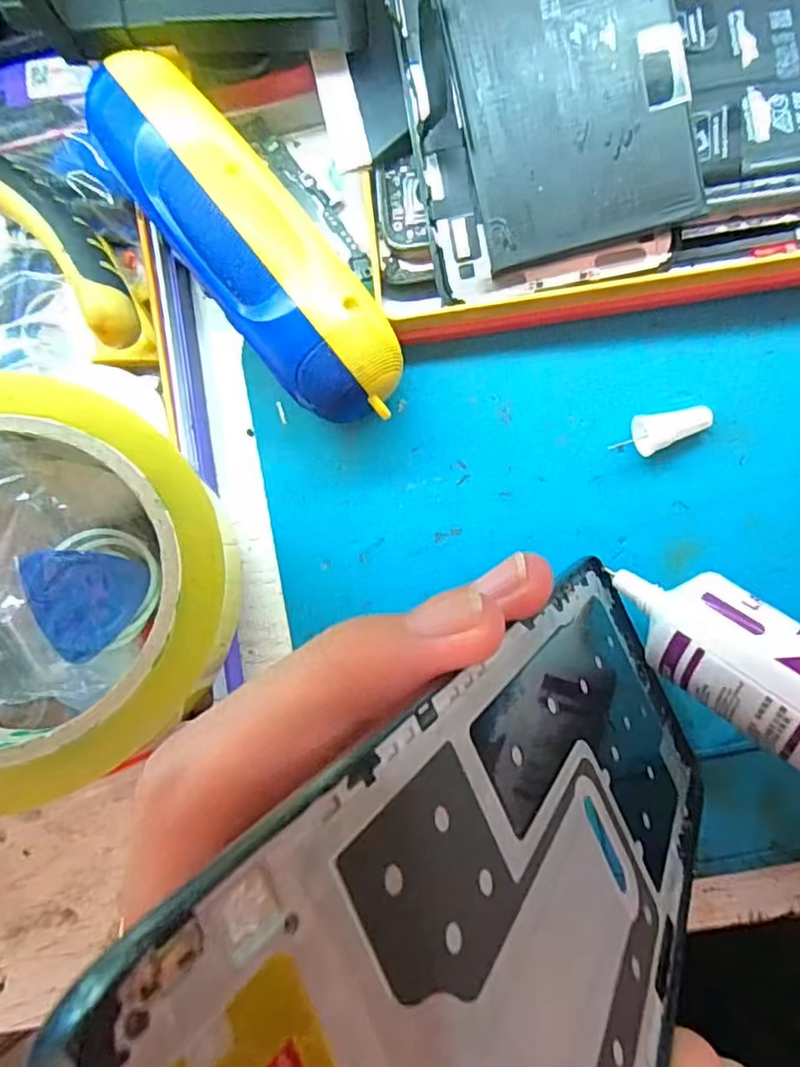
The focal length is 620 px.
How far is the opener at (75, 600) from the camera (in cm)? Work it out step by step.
Edges: (21, 586), (149, 586)
True span: about 3.3 cm
Span in the image = 149 - 21 = 128 px
Depth = focal length * true span / span in the image = 620 * 3.3 / 128 = 16.0 cm
